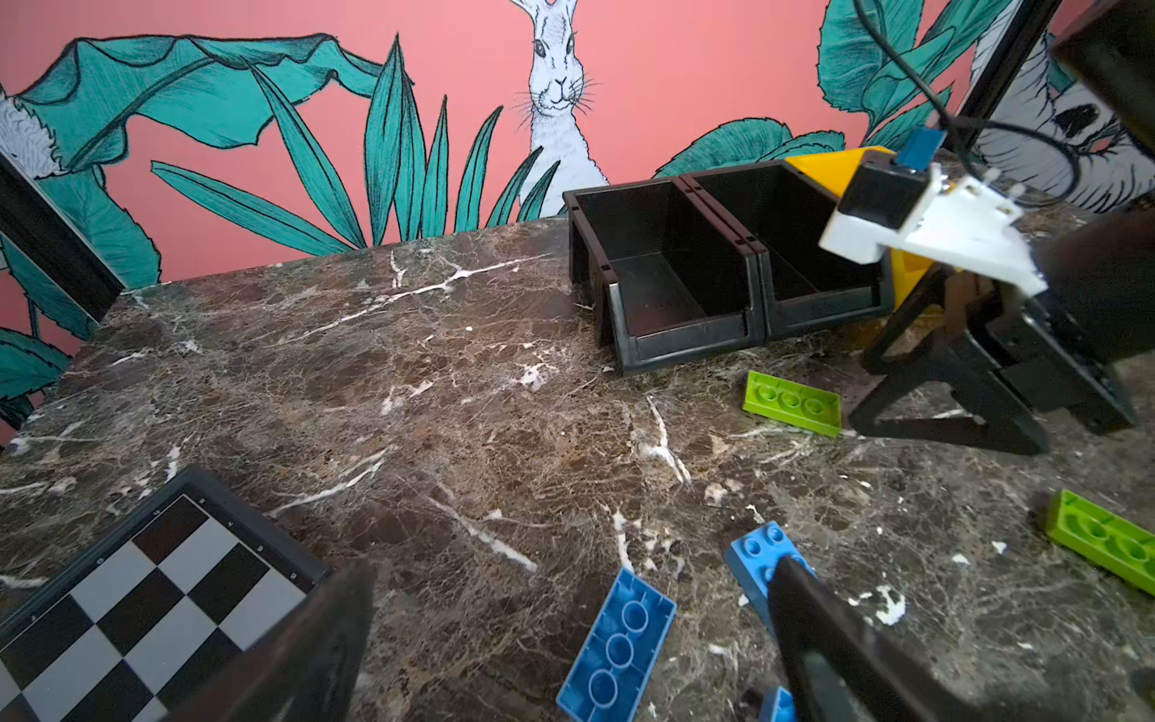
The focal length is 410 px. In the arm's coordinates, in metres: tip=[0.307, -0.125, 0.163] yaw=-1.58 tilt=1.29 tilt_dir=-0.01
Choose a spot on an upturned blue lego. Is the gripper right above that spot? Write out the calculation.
Upturned blue lego: pixel (615, 650)
Going straight down, the gripper lands at: (568, 697)
Gap right in the picture ≈ 0.024 m
Gap up in the picture ≈ 0.016 m
Picture right, in the arm's axes = (cos(yaw), sin(yaw)) = (cos(-1.58), sin(-1.58)) = (-0.009, -1.000)
Picture up, in the arm's axes = (-sin(yaw), cos(yaw)) = (1.000, -0.009)
Move = gap right · picture right + gap up · picture up = 0.024 · (-0.009, -1.000) + 0.016 · (1.000, -0.009) = (0.016, -0.024) m
New position = tip + move = (0.307, -0.125) + (0.016, -0.024) = (0.323, -0.149) m
Distance to move = √(0.016² + (-0.024)²) = 0.029 m
Lined up (within 0.02 m)? 0.029 ≥ 0.02, so no
